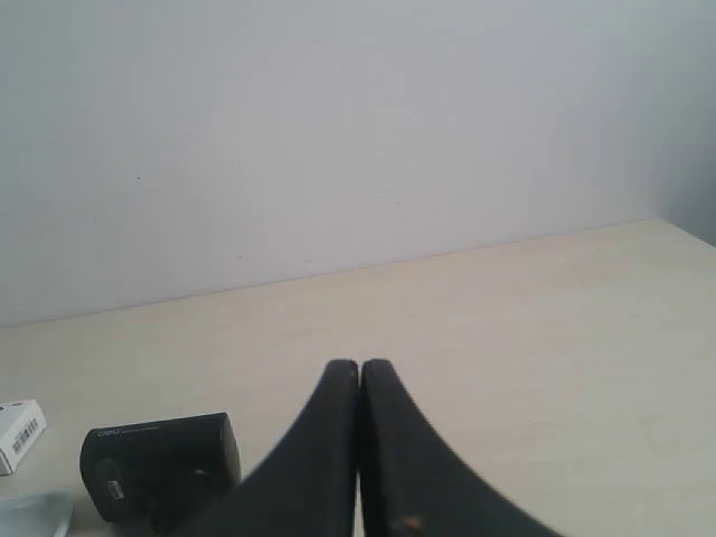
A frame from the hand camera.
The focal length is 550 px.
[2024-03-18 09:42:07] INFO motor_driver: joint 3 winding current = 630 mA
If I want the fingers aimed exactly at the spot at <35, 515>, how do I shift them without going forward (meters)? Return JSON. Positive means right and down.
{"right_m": -0.239, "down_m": 0.259}

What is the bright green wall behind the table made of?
Can't tell, but the wall is whitish, not green

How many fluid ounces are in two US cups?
16 fluid ounces

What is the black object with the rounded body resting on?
The light beige table

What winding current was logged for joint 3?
630 mA

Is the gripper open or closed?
Closed, or very nearly

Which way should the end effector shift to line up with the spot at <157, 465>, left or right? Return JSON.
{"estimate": "left"}

